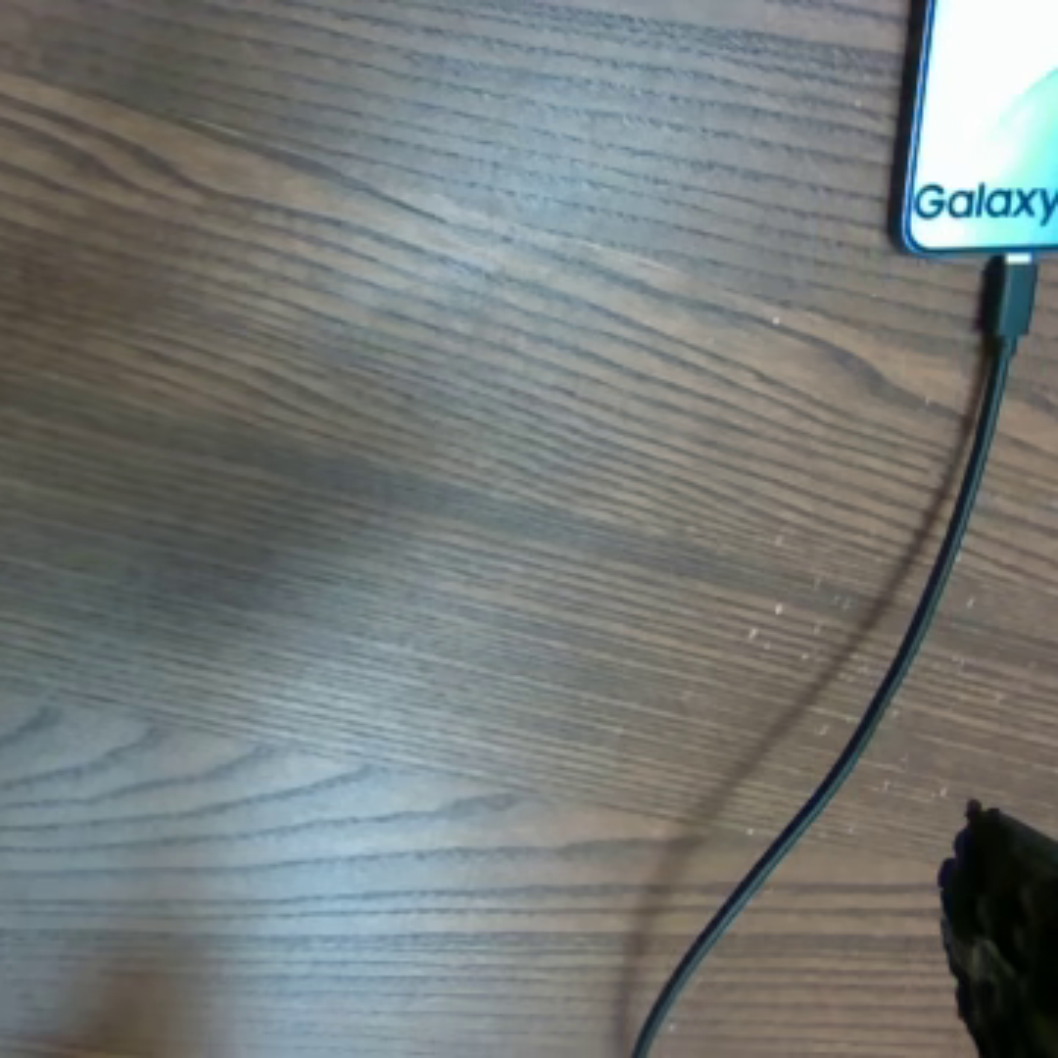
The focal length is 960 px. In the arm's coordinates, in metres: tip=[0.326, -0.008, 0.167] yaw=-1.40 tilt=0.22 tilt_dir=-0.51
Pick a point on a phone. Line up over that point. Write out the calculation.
Phone: at (1044, 74)
Where the gripper would land: (345, 472)
Gap right in the image ~ 0.181 m
Gap up in the image ~ 0.106 m
Image right, in the arm's axes = (cos(yaw), sin(yaw)) = (cos(-1.40), sin(-1.40)) = (0.170, -0.985)
Image up, in the arm's axes = (-sin(yaw), cos(yaw)) = (0.985, 0.170)
Move = gap right * image right + gap up * image up = 0.181 * (0.170, -0.985) + 0.106 * (0.985, 0.170) = (0.135, -0.160) m
New position = tip + move = (0.326, -0.008) + (0.135, -0.160) = (0.461, -0.168) m
Distance to move = sqrt(0.135**2 + (-0.160)**2) = 0.209 m
Lined up already (within 0.02 m)? 0.209 >= 0.02, so no
